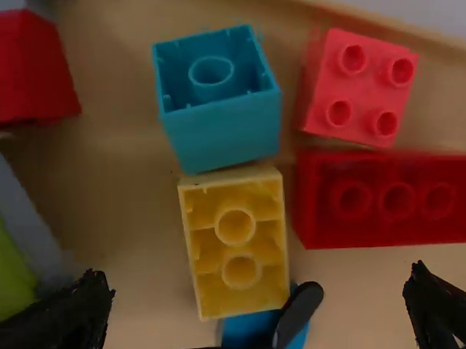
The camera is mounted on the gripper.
Q: Compare the teal block at 218,123 and the yellow block at 234,241: which one is farther from the gripper's fingertips?
[A] the yellow block
[B] the teal block
A: B
Q: From the square red block at 358,89, is the gripper toward the left or right edge of the image?
[A] right
[B] left
A: B
Q: When the long red block at 392,200 is moved to the yellow block at 234,241, does it go right or left in the photo?
[A] right
[B] left
A: B
Q: If you start at the yellow block at 234,241 and move toward the square red block at 358,89 in the picture, do you go down or up?
[A] up
[B] down
A: A
Q: Relative to the photo, should the long red block at 392,200 be pushed down or up so it arrives at the teal block at 218,123?
[A] up
[B] down
A: A
Q: Looking at this image, if the gripper moves 0.04 metres forward, will the fingertips travel beyond the square red block at 358,89?
[A] Yes
[B] No
A: A
